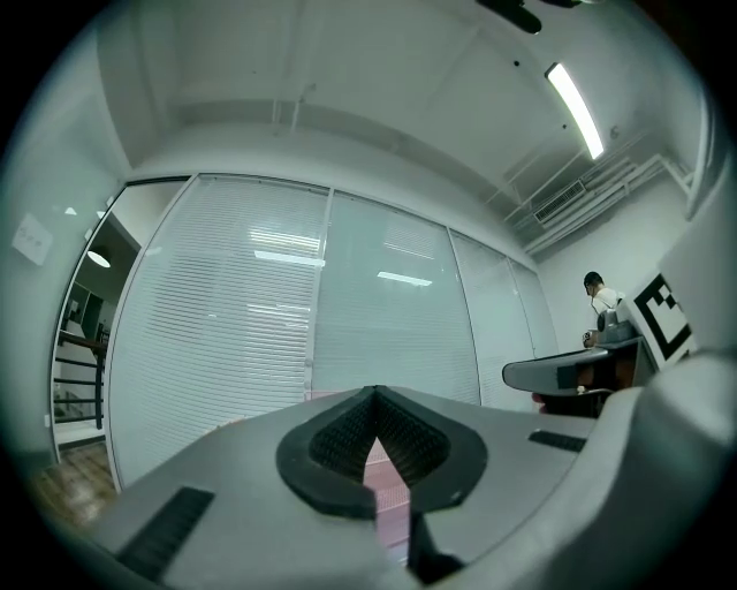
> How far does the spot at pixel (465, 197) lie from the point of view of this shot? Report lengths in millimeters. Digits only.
1995
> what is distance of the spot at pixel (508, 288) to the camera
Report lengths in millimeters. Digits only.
1593
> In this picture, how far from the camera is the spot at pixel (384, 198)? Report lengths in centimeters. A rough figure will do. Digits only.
129
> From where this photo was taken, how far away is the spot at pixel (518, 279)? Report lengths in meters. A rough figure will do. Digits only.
1.80
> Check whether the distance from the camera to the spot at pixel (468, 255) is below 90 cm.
No
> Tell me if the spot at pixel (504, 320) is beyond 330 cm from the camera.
No
